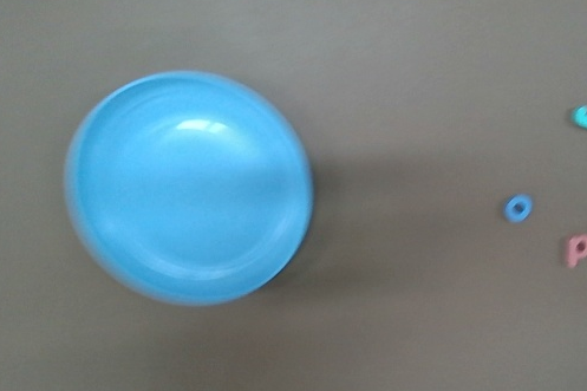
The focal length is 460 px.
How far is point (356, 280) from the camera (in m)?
0.45
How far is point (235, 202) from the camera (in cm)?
41.2
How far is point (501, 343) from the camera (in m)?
0.49
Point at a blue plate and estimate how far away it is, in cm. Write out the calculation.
Location: (189, 189)
Edge pixels: (102, 101), (275, 274)
Apparent size = √((275 − 102)² + (274 − 101)²) = 245 px
Actual size ≈ 19.8 cm
Depth = focal length × actual size / apparent size = 460 × 19.8 / 245 = 37.2 cm
